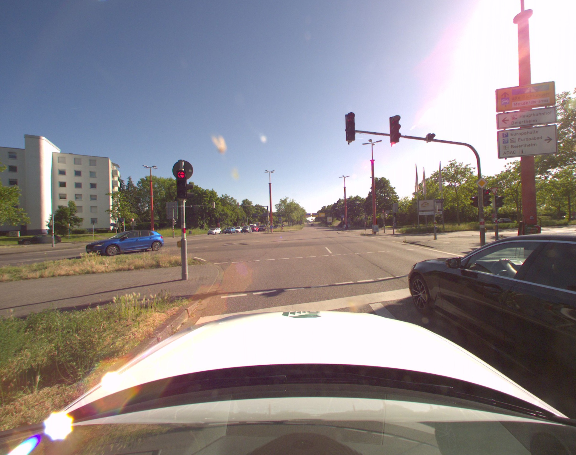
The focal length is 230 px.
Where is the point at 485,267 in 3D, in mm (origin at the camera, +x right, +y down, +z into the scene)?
(2464, 490, 2791)

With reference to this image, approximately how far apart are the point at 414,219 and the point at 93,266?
70045mm

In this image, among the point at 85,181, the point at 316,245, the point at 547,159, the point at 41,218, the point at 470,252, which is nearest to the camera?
the point at 470,252

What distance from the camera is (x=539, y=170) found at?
87.7 feet

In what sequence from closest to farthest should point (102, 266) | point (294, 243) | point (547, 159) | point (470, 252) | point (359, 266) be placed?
point (470, 252) < point (359, 266) < point (102, 266) < point (294, 243) < point (547, 159)

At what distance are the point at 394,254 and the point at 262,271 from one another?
7034 mm

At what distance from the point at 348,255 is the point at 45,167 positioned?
6865cm

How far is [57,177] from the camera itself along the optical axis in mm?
54637

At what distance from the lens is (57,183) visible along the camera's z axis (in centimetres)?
5475

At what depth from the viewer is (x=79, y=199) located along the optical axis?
2229 inches

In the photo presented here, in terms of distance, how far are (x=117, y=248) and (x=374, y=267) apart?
14.8 meters

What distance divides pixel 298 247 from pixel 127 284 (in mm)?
10066

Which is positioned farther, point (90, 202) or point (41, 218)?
point (90, 202)

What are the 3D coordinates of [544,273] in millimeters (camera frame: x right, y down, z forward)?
(2499, 446, 2146)

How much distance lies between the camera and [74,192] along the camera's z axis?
56.0 m

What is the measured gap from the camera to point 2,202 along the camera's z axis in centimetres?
3608

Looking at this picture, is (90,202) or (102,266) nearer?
(102,266)

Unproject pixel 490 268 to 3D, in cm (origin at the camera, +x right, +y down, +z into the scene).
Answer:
(250, 50, 275)

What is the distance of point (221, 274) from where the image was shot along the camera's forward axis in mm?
7733

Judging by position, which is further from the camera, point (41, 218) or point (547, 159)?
point (41, 218)

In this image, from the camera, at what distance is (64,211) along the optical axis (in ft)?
148

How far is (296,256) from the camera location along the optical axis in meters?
11.5

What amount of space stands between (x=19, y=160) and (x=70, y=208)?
62.3 ft
